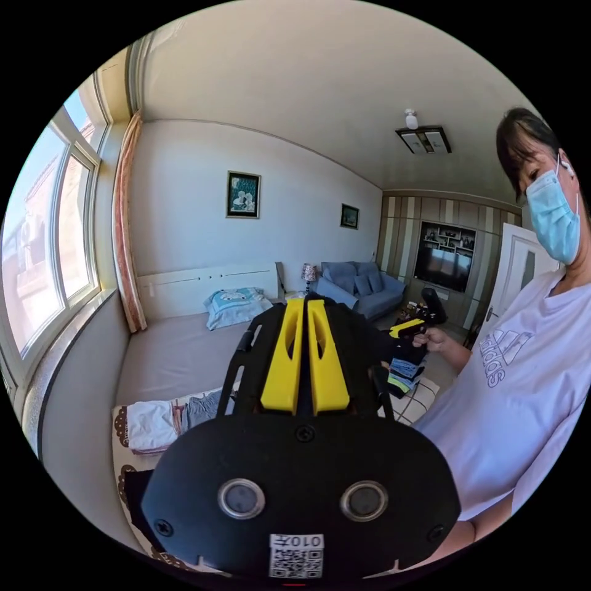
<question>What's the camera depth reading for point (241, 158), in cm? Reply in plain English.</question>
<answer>It's roughly 172 cm from the lens.</answer>
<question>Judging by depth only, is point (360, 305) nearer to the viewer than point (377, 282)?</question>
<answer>yep</answer>
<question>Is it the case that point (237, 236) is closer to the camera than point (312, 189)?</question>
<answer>yep</answer>
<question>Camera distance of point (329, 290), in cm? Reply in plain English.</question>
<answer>I'd say 266 cm.</answer>
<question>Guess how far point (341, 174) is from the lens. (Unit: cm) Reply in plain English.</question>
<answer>I'd estimate 270 cm.</answer>
